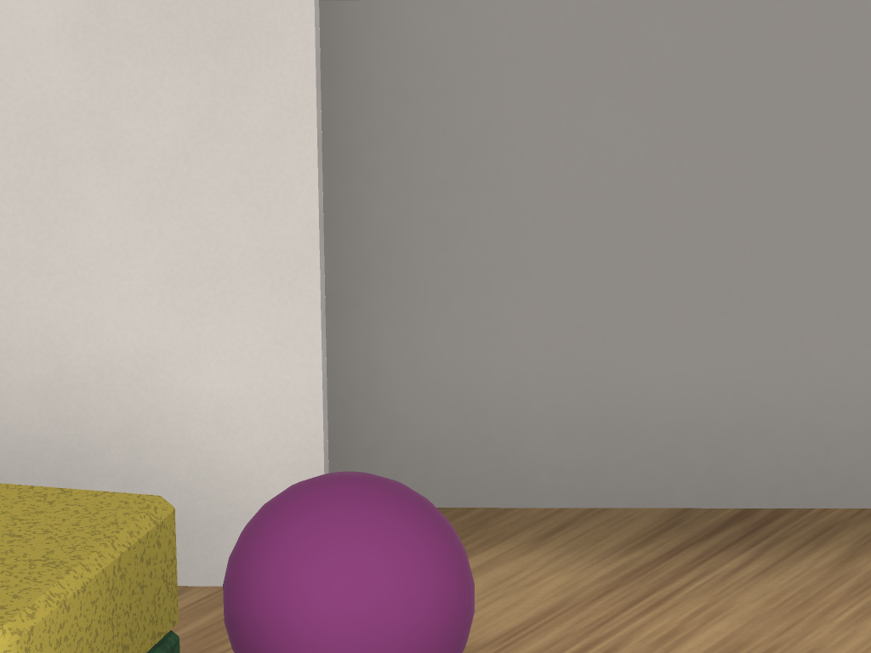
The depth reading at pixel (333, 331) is 511 mm.
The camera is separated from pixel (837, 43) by 494 mm.
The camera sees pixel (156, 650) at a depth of 457 mm.
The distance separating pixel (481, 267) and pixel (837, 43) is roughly 75 mm.
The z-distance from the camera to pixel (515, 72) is 498 mm.
